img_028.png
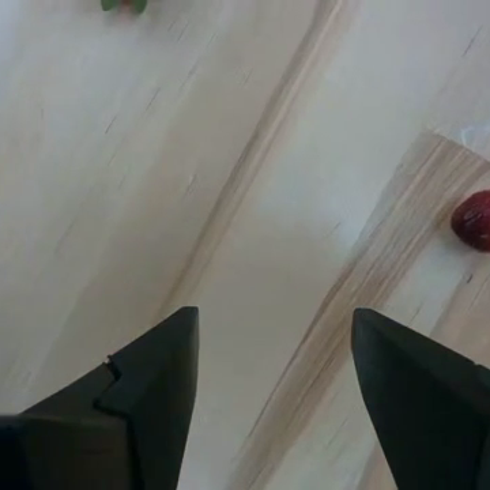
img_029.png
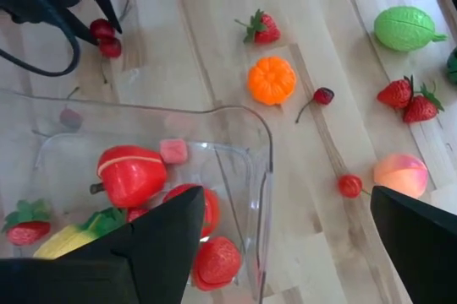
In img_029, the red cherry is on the left.
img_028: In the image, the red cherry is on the right.
